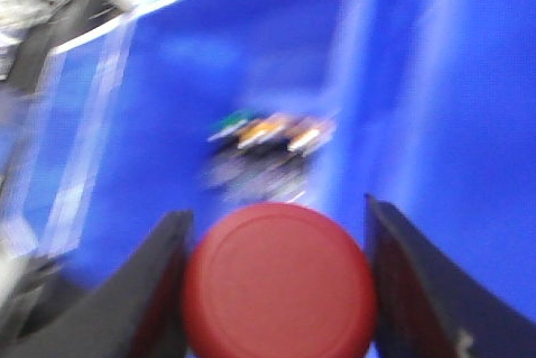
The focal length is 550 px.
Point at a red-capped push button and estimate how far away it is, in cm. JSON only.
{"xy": [280, 301], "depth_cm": 9.3}
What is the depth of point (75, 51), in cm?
100.1
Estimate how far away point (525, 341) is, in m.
0.068
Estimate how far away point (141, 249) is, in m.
0.095
